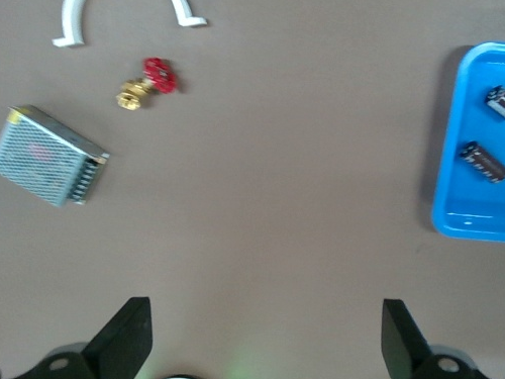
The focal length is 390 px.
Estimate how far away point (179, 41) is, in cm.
52.5
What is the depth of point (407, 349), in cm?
11.6
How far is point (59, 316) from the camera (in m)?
0.659
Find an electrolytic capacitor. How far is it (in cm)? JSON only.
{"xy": [473, 153], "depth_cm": 51.6}
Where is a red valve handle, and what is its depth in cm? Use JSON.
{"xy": [159, 72], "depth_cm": 50.0}
